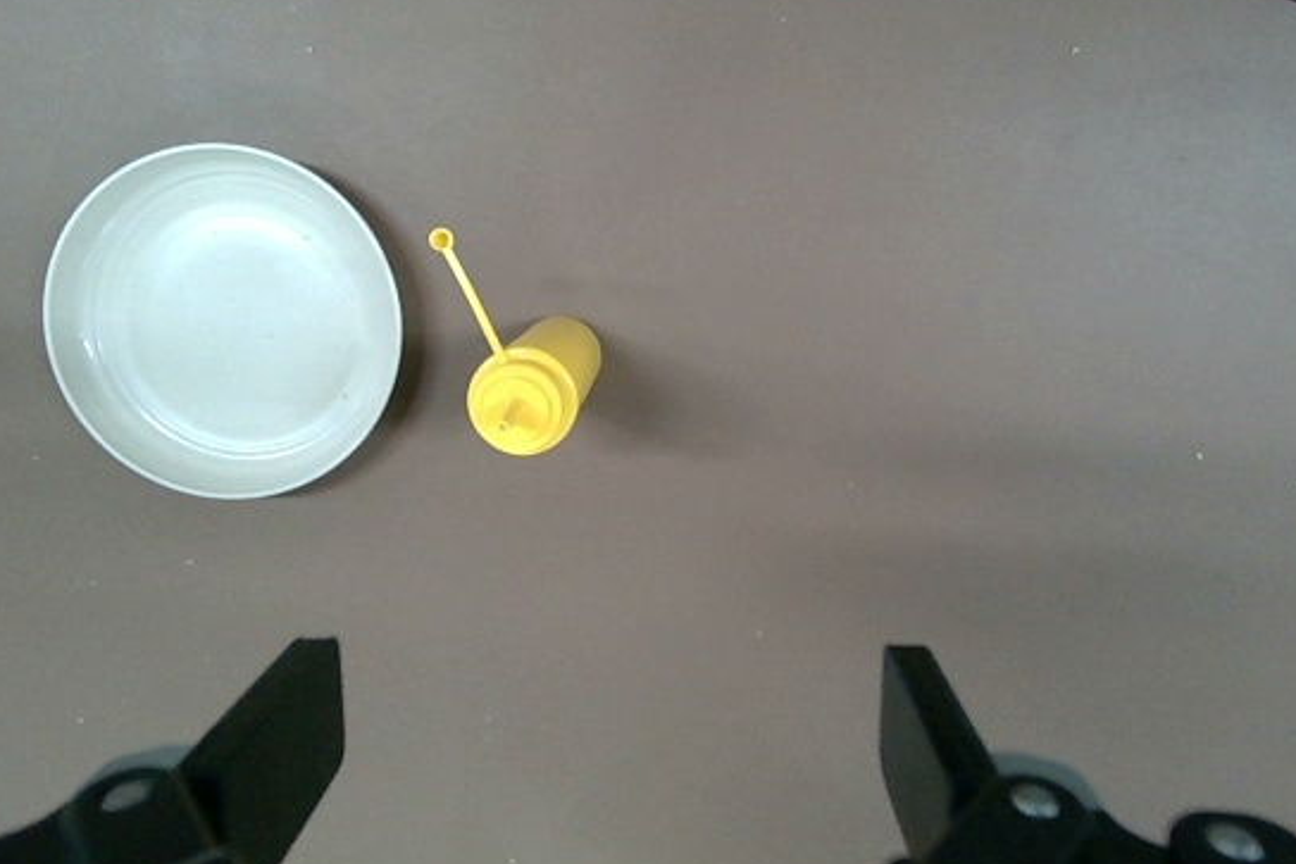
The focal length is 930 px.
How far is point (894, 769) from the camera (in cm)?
13.9
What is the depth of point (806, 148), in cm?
52.2
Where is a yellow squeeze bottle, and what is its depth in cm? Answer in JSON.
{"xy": [527, 391], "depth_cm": 39.2}
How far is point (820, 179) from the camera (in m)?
0.524
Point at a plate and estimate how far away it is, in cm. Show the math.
Position in the image: (222, 296)
Opposite edges: (44, 320), (401, 320)
Apparent size = 401 - 44 = 357 px
Actual size ≈ 19.8 cm
Distance = focal length · actual size / apparent size = 930 · 19.8 / 357 = 51.6 cm
